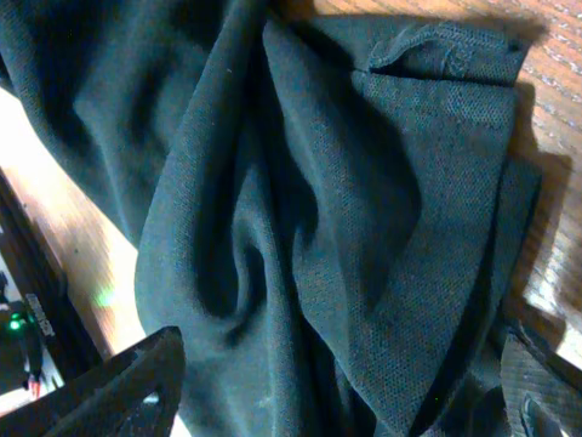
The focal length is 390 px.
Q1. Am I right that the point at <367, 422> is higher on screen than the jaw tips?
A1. No.

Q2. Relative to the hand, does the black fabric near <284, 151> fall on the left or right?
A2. Hmm, left.

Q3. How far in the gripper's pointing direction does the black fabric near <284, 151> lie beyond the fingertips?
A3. I'd say 2.8 in.

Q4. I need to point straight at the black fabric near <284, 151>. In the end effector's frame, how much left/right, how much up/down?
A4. It's 0.9 in to the left and 1.3 in up.

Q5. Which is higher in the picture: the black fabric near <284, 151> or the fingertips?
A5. The black fabric near <284, 151> is higher in the picture.

